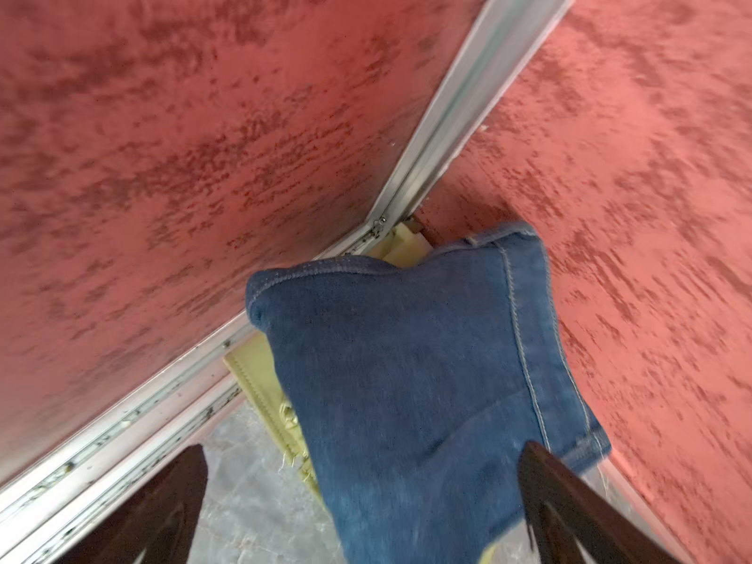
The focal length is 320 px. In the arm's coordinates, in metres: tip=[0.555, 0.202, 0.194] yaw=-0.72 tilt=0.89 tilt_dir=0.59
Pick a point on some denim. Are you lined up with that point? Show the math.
Denim: at (423, 369)
Where the gripper would land, going straight down: (306, 442)
Gap right in the picture ≈ 0.069 m
Gap up in the picture ≈ 0.038 m
Picture right, in the arm's axes = (cos(yaw), sin(yaw)) = (cos(-0.72), sin(-0.72)) = (0.752, -0.659)
Picture up, in the arm's axes = (-sin(yaw), cos(yaw)) = (0.659, 0.752)
Move = gap right * picture right + gap up * picture up = 0.069 * (0.752, -0.659) + 0.038 * (0.659, 0.752) = (0.077, -0.017) m
New position = tip + move = (0.555, 0.202) + (0.077, -0.017) = (0.632, 0.185) m
Distance to move = sqrt(0.077^2 + (-0.017)^2) = 0.079 m
Lined up (within 0.02 m)? 0.079 >= 0.02, so no
